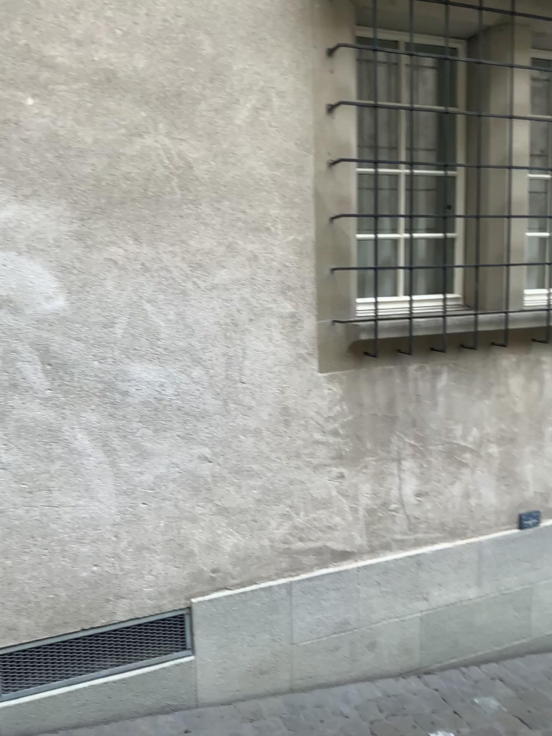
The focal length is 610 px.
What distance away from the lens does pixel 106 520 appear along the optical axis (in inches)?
82.7

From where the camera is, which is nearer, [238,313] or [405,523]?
[238,313]

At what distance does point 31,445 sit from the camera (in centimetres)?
198

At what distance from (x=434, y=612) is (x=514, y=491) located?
63 centimetres

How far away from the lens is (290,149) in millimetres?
2184

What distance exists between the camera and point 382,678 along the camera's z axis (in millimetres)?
2555

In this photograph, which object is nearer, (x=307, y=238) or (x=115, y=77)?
(x=115, y=77)

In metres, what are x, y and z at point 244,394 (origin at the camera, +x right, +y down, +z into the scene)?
(-0.11, 0.12, 2.23)

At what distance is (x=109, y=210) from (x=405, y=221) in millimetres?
1209

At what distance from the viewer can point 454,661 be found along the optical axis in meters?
2.74

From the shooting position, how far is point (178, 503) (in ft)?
7.18

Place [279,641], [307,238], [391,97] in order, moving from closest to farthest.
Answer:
[307,238] < [279,641] < [391,97]

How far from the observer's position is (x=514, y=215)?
254 centimetres

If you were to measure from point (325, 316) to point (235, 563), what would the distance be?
0.99m

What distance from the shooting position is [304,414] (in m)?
2.33

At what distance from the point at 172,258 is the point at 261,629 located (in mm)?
1450

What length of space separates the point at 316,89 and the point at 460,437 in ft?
4.93

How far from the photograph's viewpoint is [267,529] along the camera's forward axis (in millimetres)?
2332

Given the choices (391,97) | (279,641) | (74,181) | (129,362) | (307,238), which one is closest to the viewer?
(74,181)

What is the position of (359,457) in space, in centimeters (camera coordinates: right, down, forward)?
(34, 39, 245)

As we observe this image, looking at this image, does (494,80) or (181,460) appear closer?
(181,460)

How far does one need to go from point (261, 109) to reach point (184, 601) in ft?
5.86

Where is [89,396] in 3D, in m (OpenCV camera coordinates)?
(-0.62, 0.12, 2.03)
